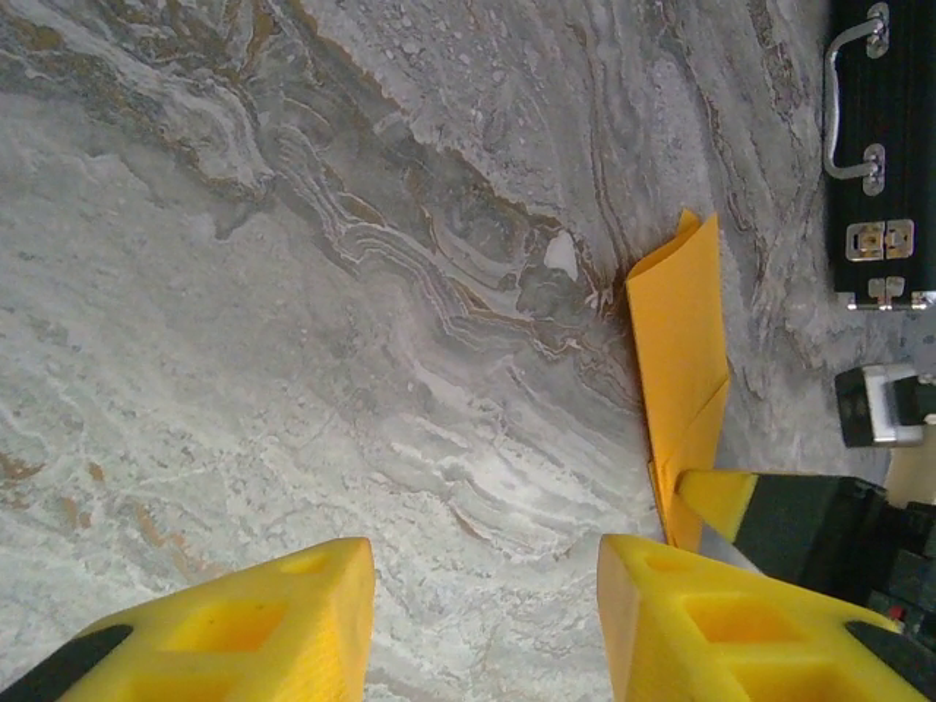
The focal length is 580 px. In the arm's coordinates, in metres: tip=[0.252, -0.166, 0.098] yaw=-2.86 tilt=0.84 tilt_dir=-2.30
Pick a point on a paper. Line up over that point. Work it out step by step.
Paper: at (674, 285)
Going straight down, the gripper lands at: (264, 471)
Offset right in the picture: about 0.203 m
Offset up in the picture: about 0.060 m
Picture right, in the arm's axes = (cos(yaw), sin(yaw)) = (cos(-2.86), sin(-2.86)) = (-0.961, -0.278)
Picture up, in the arm's axes = (-sin(yaw), cos(yaw)) = (0.278, -0.961)
Move = offset right * picture right + offset up * picture up = 0.203 * (-0.961, -0.278) + 0.060 * (0.278, -0.961) = (-0.178, -0.114) m
New position = tip + move = (0.252, -0.166) + (-0.178, -0.114) = (0.074, -0.280) m
Distance to move = sqrt((-0.178)^2 + (-0.114)^2) = 0.211 m
Already lined up (within 0.02 m)? 0.211 >= 0.02, so no
